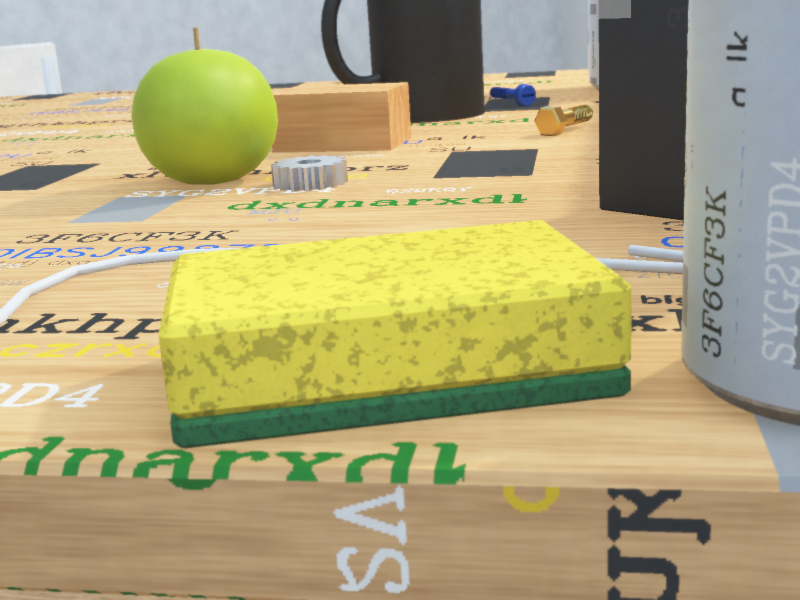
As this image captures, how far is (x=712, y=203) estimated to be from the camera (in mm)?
201

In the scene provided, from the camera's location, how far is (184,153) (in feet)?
1.525

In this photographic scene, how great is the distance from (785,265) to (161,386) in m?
0.139

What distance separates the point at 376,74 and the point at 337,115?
12.2cm

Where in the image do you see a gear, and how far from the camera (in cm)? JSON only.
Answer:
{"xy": [309, 173], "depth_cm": 46.4}

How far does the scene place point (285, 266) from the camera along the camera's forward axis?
238 mm

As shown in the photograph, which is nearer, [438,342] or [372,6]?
[438,342]

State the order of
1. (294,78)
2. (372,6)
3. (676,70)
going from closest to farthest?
(676,70) → (372,6) → (294,78)

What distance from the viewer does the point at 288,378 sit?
8.08 inches

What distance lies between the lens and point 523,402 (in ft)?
0.705

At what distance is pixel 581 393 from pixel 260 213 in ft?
0.771

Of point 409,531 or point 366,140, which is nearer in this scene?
point 409,531

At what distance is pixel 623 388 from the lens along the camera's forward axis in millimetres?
218

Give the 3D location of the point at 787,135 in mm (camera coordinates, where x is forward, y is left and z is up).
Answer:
(183, -68, 29)

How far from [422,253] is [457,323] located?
0.126 feet

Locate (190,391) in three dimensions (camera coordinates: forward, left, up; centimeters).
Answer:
(20.3, 4.1, -1.8)

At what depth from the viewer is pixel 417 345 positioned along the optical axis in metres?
0.208

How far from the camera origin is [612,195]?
0.385m
